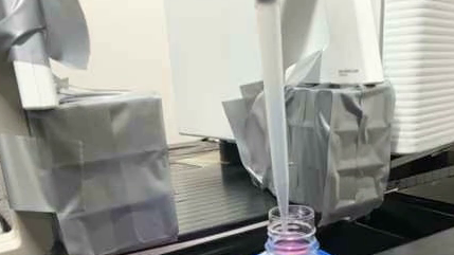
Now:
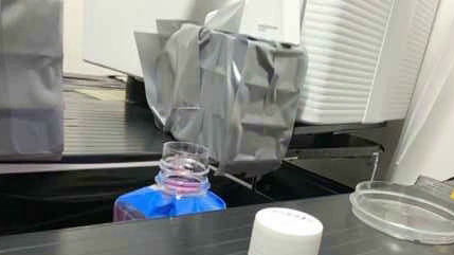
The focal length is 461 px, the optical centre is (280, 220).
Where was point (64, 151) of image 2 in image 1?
[179, 232]
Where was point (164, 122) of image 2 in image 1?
[261, 180]
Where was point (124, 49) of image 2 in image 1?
[214, 117]
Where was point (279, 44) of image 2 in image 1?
[363, 86]
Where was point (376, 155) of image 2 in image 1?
out of view
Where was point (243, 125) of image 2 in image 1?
[340, 172]
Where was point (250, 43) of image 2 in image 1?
[334, 92]
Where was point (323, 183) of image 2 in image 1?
[429, 205]
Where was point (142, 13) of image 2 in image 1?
[224, 79]
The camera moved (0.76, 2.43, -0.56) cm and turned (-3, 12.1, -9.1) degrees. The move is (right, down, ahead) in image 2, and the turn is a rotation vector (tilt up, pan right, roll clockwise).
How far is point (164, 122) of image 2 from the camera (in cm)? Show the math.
In image 1: (261, 180)
Lens distortion: small
Without the rotation = (261, 180) rotated by (3, -12.1, 9.1) degrees = (170, 143)
Disparity in y = 143 - 122 = 21 px
Pixels from centre = 143 - 220 = -77 px
Depth = (focal length · move down - pixels from centre · move ahead) / disparity = (461 · 2.43 - (-77) · (-0.56)) / 21 = (1120.23 - 43.12) / 21 = 1077.11 / 21 = 51.3 cm
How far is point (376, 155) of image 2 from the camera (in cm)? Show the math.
In image 1: out of view, so can't triangulate
Depth by eye ≈ 71.9 cm
